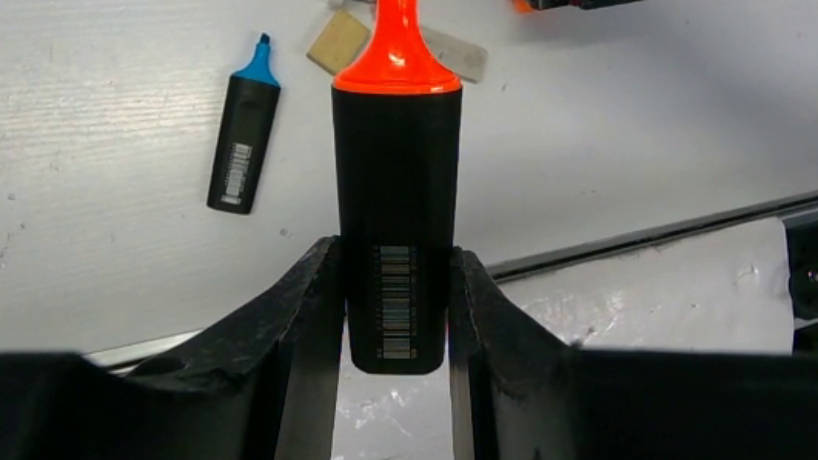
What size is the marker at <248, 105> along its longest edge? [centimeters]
approximately 10.0 centimeters
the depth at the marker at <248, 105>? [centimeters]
approximately 32.6 centimeters
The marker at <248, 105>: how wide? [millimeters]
approximately 26 millimeters
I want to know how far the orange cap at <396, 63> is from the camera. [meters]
approximately 0.121 meters
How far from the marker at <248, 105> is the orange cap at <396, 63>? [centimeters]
approximately 22.5 centimeters
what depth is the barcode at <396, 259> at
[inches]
approximately 5.4 inches
